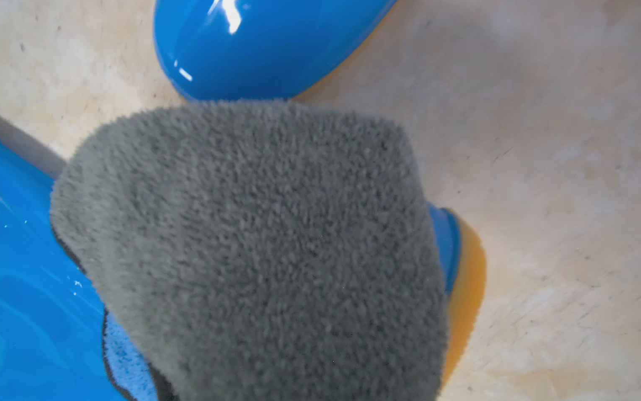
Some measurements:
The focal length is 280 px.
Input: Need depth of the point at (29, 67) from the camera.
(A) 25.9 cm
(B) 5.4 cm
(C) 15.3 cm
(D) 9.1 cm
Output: (C)
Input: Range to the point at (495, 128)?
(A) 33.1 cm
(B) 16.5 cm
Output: (B)
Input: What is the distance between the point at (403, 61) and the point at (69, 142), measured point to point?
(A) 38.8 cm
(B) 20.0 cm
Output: (B)
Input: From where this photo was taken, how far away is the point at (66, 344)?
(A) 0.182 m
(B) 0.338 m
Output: (A)
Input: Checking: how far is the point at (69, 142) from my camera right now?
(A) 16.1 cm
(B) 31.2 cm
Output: (A)
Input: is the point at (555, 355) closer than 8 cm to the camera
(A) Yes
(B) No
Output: (B)
